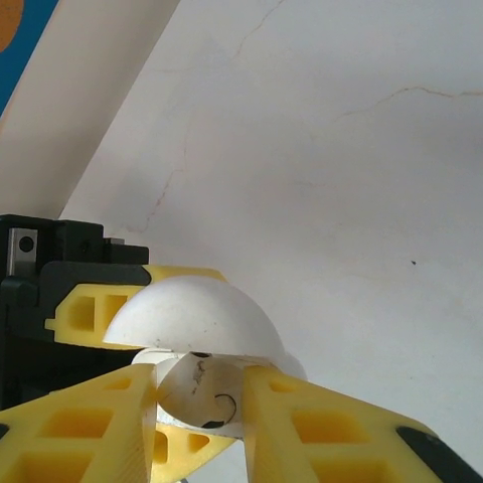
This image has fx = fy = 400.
**Question:** With y measured downward from the top of the image, whose center has the higher y number, the domed lid @ column 192, row 317 or the white earbud @ column 205, row 390?
**Answer:** the white earbud

**Question:** Treating the picture as a map oriented with north at the top, which is further south: the white earbud @ column 205, row 390 or the domed lid @ column 192, row 317?
**Answer:** the white earbud

